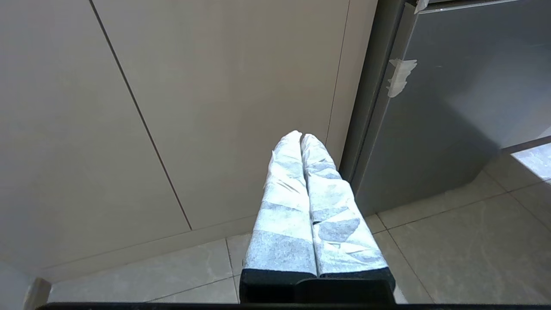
<question>Estimate the real-world distance between the grey fridge at pixel (x=452, y=108) and the beige cabinet at pixel (x=206, y=108).
1. 1.256 m
2. 0.616 m</question>
<answer>2</answer>
<question>Tell me which of the beige cabinet at pixel (x=206, y=108) and the grey fridge at pixel (x=452, y=108) is more distant from the lens.
1. the beige cabinet
2. the grey fridge</question>
<answer>2</answer>
<question>Which lies at a shorter distance from the camera: the surface at (x=167, y=193) or the surface at (x=85, y=44)?
1. the surface at (x=85, y=44)
2. the surface at (x=167, y=193)</question>
<answer>1</answer>
